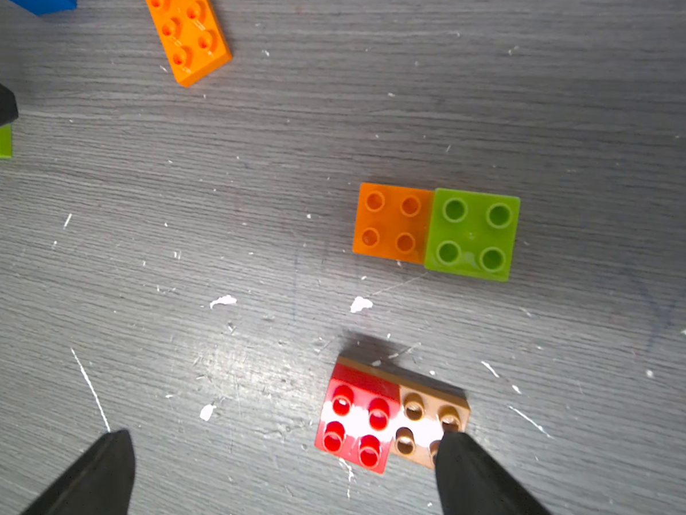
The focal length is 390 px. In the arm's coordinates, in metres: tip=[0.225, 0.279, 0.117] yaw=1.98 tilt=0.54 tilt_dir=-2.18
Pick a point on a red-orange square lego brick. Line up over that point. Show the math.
Red-orange square lego brick: at (394, 209)
Going straight down, the gripper lands at: (360, 334)
Gap right in the image ≈ 0.017 m
Gap up in the image ≈ 0.058 m
Image right, in the arm's axes = (cos(yaw), sin(yaw)) = (cos(1.98), sin(1.98)) = (-0.398, 0.917)
Image up, in the arm's axes = (-sin(yaw), cos(yaw)) = (-0.917, -0.398)
Move = gap right · image right + gap up · image up = 0.017 · (-0.398, 0.917) + 0.058 · (-0.917, -0.398) = (-0.060, -0.007) m
Target = tip + move = (0.225, 0.279) + (-0.060, -0.007) = (0.165, 0.272) m
Length of the move = √((-0.060)² + (-0.007)²) = 0.060 m
Lined up to begin with (within 0.02 m)? 0.060 ≥ 0.02, so no
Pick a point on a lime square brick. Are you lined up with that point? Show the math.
Lime square brick: at (474, 221)
Going straight down, the gripper lands at: (360, 334)
Gap right in the image ≈ 0.049 m
Gap up in the image ≈ 0.053 m
Image right, in the arm's axes = (cos(yaw), sin(yaw)) = (cos(1.98), sin(1.98)) = (-0.398, 0.917)
Image up, in the arm's axes = (-sin(yaw), cos(yaw)) = (-0.917, -0.398)
Move = gap right · image right + gap up · image up = 0.049 · (-0.398, 0.917) + 0.053 · (-0.917, -0.398) = (-0.068, 0.024) m
Target = tip + move = (0.225, 0.279) + (-0.068, 0.024) = (0.157, 0.303) m
Length of the move = √((-0.068)² + 0.024²) = 0.072 m
Lined up (within 0.02 m)? 0.072 ≥ 0.02, so no
